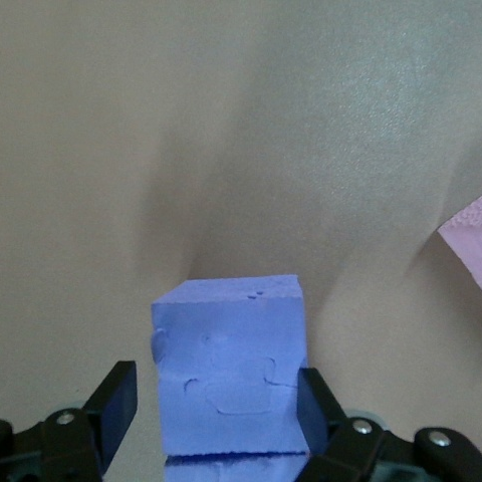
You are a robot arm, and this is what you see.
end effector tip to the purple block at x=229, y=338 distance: 3.1 cm.
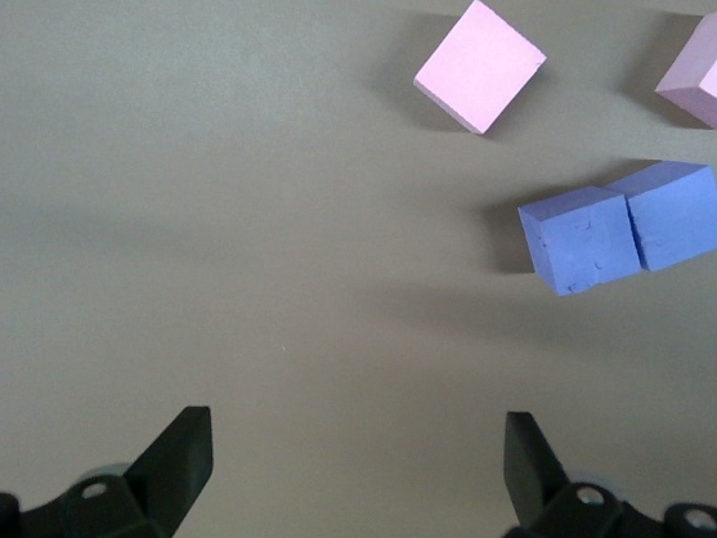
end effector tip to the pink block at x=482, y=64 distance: 25.2 cm.
